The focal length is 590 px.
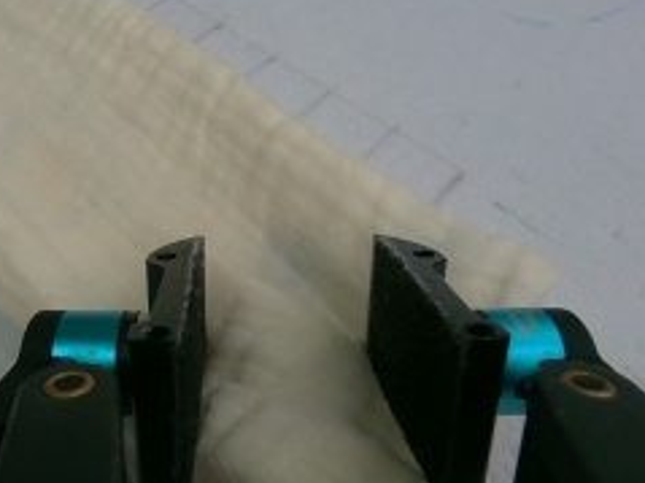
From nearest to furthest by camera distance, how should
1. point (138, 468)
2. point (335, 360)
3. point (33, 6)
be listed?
point (138, 468), point (335, 360), point (33, 6)

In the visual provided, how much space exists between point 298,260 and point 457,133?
0.063m

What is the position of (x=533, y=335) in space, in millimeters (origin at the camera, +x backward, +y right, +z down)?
(-80, 27, 12)

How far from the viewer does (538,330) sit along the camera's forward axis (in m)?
0.081

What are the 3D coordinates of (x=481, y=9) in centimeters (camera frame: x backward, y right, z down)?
(-18.4, 4.5, -6.8)

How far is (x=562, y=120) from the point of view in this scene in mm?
161

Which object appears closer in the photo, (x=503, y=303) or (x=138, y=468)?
(x=138, y=468)

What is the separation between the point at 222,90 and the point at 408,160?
0.049 m

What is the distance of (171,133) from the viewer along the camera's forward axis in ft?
0.455

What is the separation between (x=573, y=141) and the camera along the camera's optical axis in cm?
15.7

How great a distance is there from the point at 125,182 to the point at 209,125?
25 millimetres

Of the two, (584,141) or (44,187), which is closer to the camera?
(44,187)

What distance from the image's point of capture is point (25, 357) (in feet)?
0.232

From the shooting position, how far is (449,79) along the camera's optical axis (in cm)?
16.4

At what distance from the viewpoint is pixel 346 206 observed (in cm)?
11.9

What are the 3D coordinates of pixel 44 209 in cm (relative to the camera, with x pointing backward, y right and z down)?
(-12.1, -6.1, -0.7)

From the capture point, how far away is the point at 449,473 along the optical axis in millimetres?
73

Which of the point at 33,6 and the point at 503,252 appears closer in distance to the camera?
the point at 503,252

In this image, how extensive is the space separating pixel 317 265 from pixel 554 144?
0.254ft

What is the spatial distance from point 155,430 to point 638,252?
0.115m

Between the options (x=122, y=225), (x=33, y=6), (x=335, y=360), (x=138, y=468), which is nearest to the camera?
(x=138, y=468)

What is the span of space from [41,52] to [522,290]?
0.130 meters

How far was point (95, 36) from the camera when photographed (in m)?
0.152
